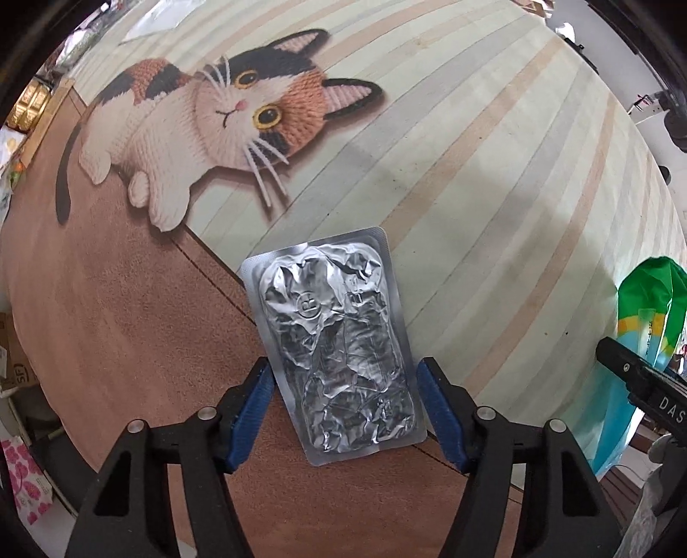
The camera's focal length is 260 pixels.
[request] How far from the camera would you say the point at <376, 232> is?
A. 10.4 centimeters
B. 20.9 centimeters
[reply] A
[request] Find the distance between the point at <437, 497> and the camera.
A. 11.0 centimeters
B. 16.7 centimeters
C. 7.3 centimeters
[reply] A
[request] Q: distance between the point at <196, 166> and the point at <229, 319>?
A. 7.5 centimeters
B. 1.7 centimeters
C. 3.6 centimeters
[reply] A
